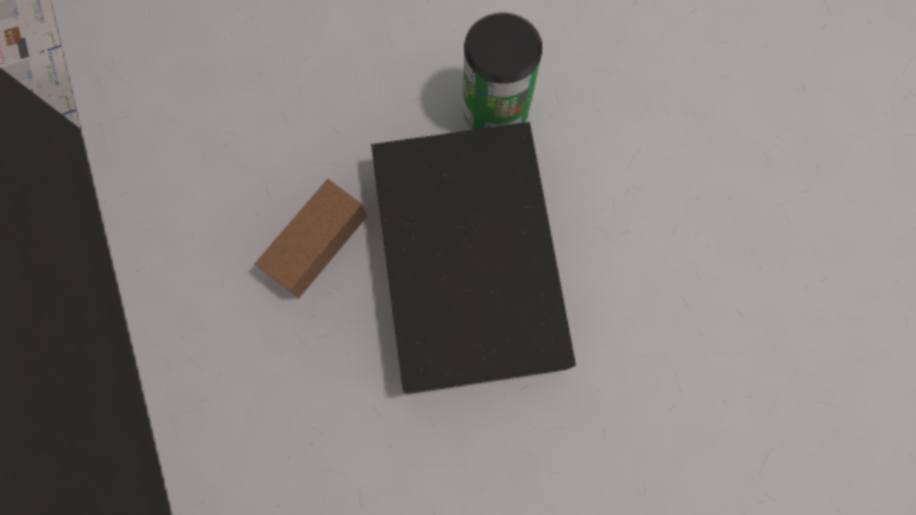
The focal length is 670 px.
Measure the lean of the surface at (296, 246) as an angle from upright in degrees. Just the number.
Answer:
90
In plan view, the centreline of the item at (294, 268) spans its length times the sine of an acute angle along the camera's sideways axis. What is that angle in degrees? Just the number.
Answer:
38
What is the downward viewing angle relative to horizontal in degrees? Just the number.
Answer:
77
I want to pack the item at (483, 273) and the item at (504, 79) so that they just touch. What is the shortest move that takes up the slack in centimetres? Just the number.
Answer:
0.7
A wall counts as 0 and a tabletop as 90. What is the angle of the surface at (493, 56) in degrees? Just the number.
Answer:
90
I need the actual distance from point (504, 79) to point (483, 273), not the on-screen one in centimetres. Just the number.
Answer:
16.5
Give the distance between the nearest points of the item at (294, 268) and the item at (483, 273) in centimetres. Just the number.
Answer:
1.6
